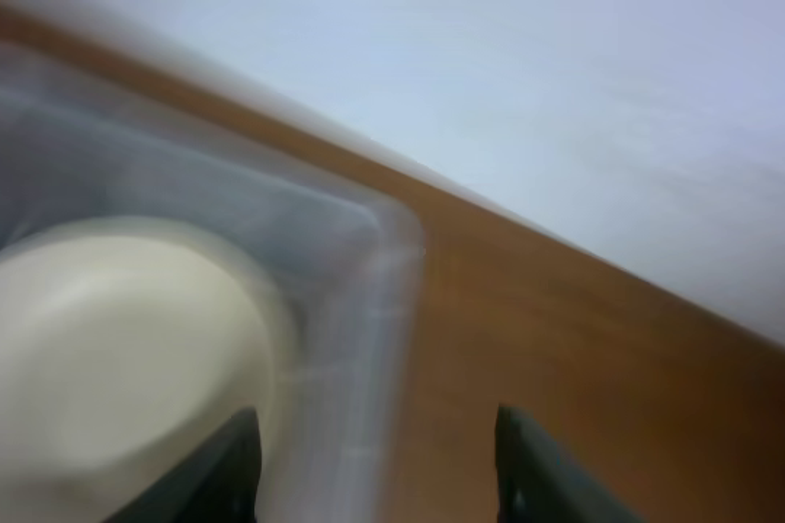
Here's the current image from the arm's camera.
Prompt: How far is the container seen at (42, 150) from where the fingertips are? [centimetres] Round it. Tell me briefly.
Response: The container is 34 cm away.

